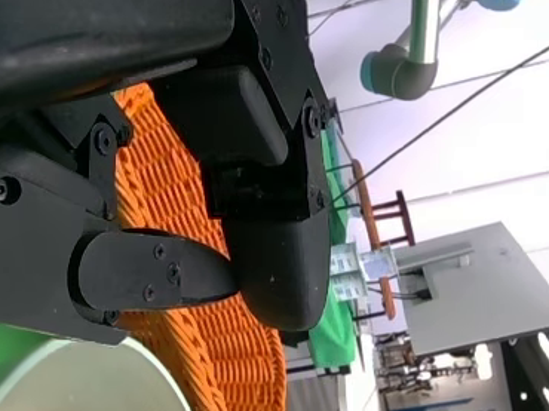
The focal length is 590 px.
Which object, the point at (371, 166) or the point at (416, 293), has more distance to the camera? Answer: the point at (371, 166)
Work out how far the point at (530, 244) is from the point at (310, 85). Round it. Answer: 2.2 meters
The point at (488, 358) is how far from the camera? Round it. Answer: 5.0 meters
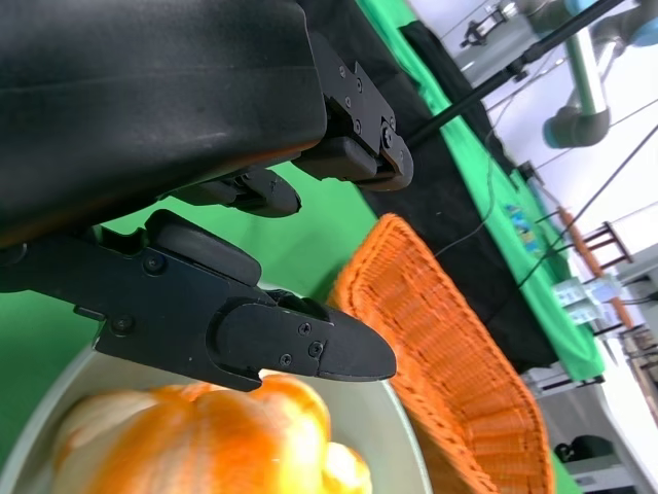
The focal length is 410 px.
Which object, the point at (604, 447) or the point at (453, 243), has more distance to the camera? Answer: the point at (604, 447)
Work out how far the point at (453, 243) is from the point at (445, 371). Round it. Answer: 0.5 meters
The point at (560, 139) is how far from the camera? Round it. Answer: 1.3 meters
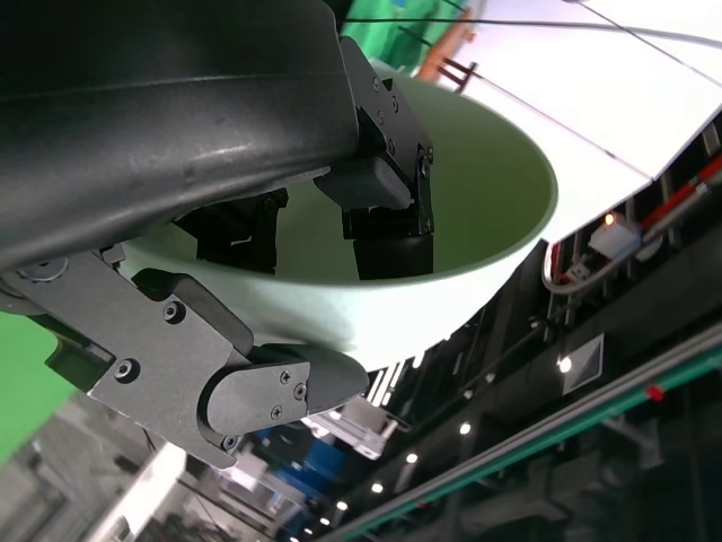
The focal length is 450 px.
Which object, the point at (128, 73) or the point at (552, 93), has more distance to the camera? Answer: the point at (552, 93)
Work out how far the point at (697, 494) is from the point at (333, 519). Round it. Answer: 4.9 meters
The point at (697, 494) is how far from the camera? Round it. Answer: 2.5 meters
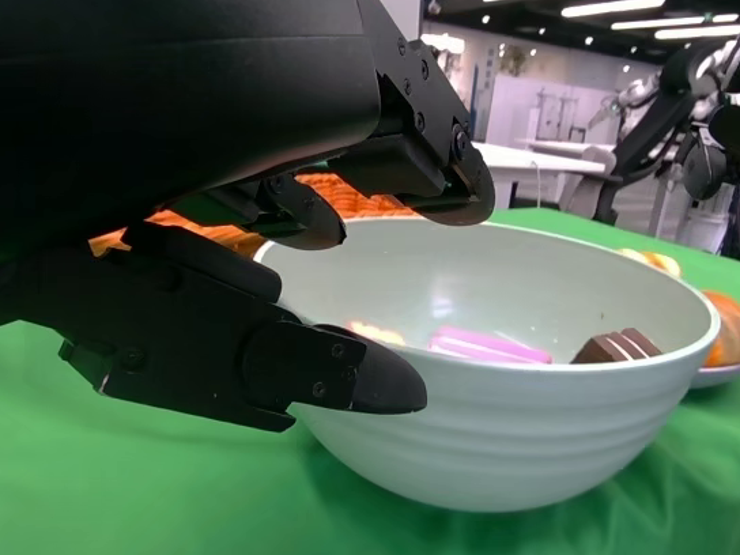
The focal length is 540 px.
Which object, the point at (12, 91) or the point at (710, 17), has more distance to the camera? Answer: the point at (710, 17)
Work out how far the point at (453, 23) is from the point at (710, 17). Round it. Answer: 2.6 meters
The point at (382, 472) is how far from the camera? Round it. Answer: 0.2 meters
